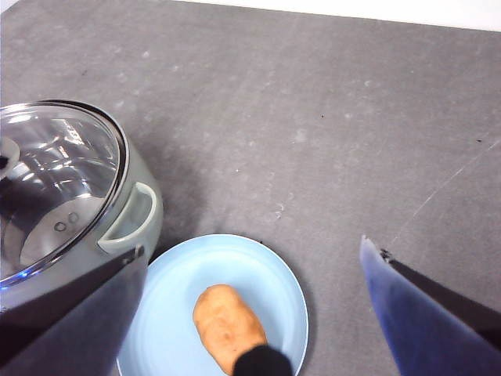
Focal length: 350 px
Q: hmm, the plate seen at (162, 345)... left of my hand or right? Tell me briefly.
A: Measured against the claw, the plate lies left.
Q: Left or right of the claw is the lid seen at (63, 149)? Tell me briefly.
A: The lid lies to the gripper's left.
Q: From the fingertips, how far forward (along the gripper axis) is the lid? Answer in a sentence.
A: Projected onto the approach axis, the distance from the fingertips to the lid comes to 30.8 cm.
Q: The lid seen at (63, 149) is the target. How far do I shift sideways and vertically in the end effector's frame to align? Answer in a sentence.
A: The gripper should go 23.6 cm to the left and 4.2 cm down.
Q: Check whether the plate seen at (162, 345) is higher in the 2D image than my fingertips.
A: No.
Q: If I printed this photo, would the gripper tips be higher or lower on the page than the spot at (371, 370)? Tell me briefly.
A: The gripper tips are higher in the photo.
